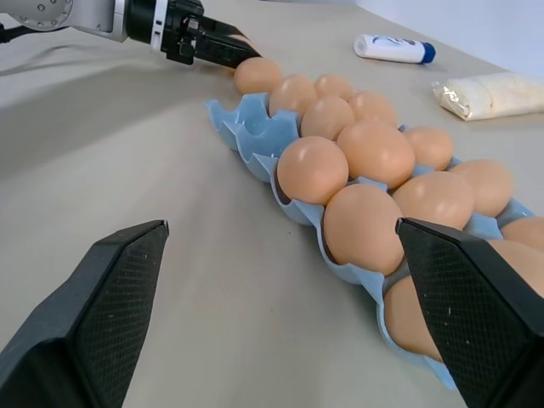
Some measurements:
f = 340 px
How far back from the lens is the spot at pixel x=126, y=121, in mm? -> 281
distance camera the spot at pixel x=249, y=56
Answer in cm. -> 36
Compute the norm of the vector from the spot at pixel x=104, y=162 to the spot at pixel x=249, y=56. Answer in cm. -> 20
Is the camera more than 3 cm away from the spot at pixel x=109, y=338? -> yes
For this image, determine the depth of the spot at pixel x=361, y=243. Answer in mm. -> 166
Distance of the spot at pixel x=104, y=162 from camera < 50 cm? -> yes
